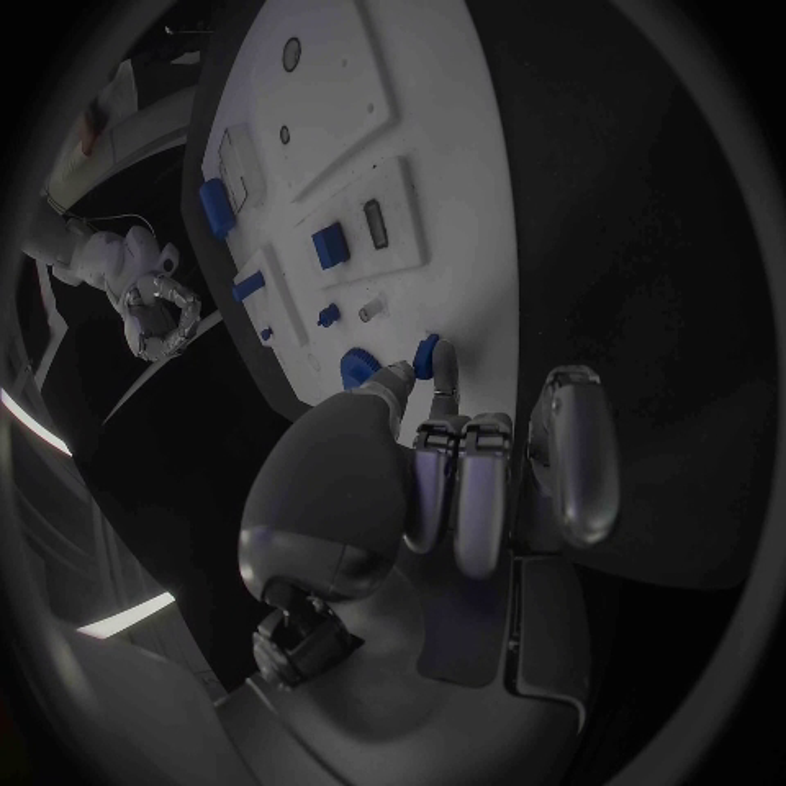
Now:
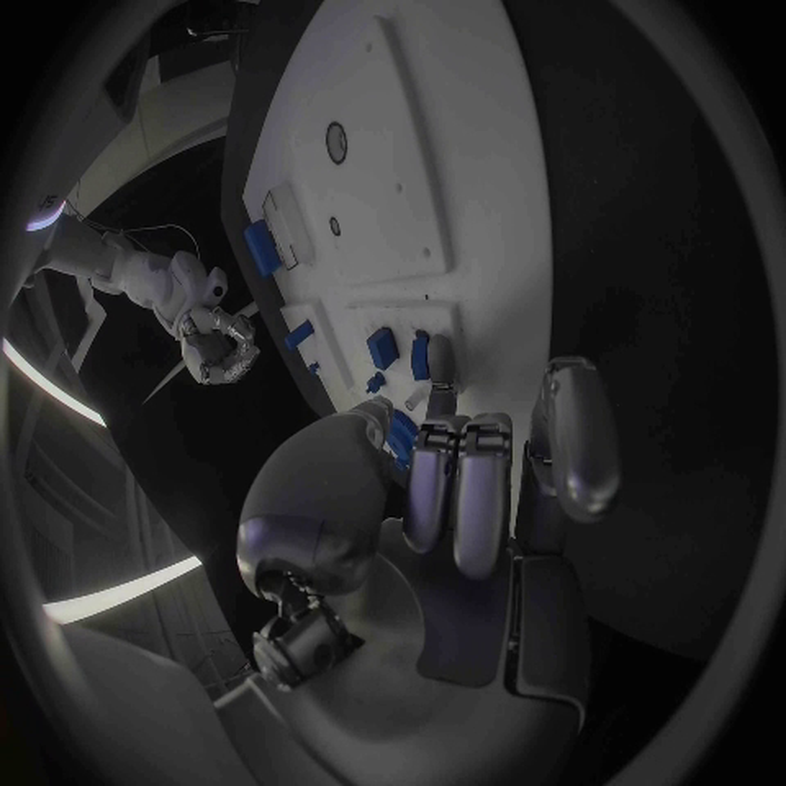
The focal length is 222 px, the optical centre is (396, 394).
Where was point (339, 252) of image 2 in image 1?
[289, 163]
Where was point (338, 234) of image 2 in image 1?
[287, 142]
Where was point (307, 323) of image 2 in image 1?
[257, 274]
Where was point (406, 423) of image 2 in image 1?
[365, 356]
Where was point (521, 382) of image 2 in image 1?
[487, 219]
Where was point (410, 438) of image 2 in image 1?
[369, 372]
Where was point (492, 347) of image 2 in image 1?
[448, 190]
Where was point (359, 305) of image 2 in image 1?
[307, 216]
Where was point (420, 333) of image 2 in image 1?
[368, 205]
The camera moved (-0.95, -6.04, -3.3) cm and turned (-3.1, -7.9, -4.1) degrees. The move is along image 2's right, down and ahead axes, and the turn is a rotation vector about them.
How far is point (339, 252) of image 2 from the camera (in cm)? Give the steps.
Same point in image 1: (289, 163)
Lens distortion: too large to triangulate
Estimated depth ~ 15.0 cm
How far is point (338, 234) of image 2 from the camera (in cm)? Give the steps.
Same point in image 1: (287, 142)
Lens distortion: too large to triangulate
Estimated depth ~ 14.1 cm
